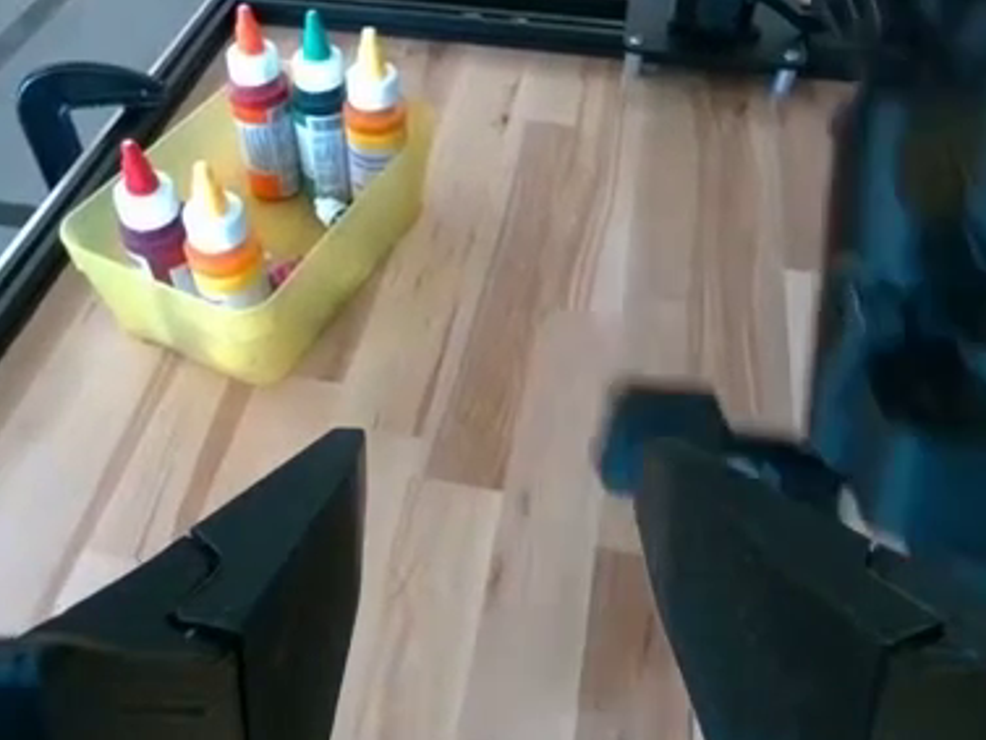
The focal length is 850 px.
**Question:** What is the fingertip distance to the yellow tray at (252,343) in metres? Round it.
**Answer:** 0.32

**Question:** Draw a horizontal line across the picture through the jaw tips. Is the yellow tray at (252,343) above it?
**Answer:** yes

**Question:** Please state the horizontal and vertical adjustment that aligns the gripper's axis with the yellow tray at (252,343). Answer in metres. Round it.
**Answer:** left 0.10, down 0.09

